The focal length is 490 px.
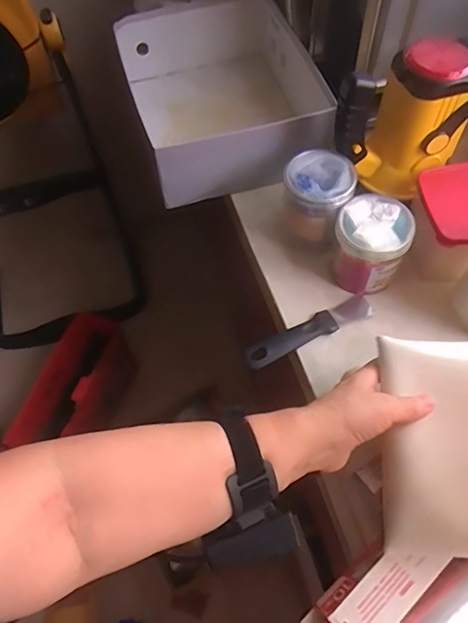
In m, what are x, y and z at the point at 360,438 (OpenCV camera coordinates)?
(0.097, 0.098, 0.374)

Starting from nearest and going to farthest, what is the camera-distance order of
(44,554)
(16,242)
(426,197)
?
(44,554) < (426,197) < (16,242)

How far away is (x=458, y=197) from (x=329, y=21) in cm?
34.0

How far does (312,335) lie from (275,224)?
0.553 feet

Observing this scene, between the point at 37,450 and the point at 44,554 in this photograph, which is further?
the point at 37,450

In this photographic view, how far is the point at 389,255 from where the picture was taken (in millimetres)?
533

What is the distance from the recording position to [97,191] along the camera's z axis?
1.272 m

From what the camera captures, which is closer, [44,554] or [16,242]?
[44,554]

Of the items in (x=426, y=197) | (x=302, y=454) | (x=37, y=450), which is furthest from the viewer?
(x=426, y=197)

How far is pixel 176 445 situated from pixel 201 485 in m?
0.031

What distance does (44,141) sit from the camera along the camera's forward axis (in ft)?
3.632

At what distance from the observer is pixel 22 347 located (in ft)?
4.633

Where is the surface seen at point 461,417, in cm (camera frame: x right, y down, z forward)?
(19.4, 9.1, 41.5)

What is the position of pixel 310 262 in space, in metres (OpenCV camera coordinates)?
(0.098, -0.063, 0.624)

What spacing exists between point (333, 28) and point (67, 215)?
876 millimetres

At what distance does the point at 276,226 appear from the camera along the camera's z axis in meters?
0.643

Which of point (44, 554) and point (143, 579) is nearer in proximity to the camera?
point (44, 554)

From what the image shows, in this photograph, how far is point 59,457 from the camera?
293 millimetres

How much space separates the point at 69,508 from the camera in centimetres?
28.3

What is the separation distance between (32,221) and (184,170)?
2.870 ft

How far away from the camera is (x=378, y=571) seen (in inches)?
16.17

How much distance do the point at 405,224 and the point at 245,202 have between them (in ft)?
0.733

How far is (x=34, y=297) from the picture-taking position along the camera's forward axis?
5.388 ft
